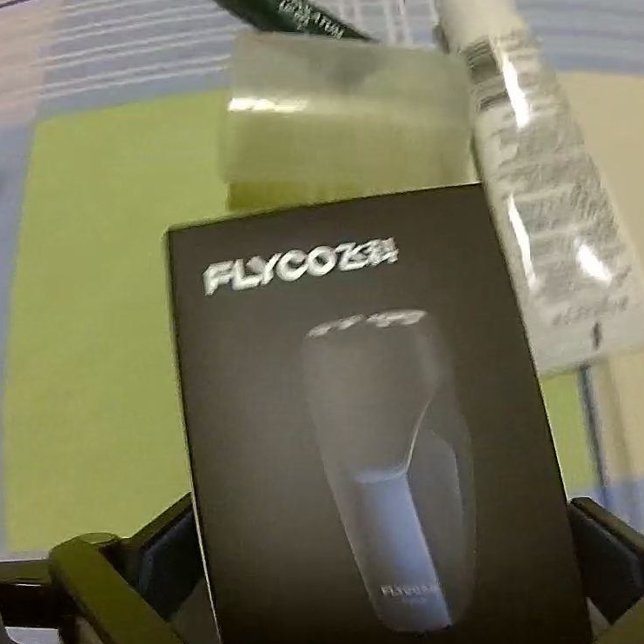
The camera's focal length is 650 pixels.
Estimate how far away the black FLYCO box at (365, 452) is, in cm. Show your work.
Physical size ≈ 5.9 cm
Endpoints: (193, 480), (547, 423)
Size in pixels = sqrt((547 - 193)^2 + (480 - 423)^2) = 359 px
Depth = focal length * physical size / size in pixels = 650 * 5.9 / 359 = 10.7 cm
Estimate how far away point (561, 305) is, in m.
0.168
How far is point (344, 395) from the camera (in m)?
0.104
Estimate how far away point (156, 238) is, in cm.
16.8
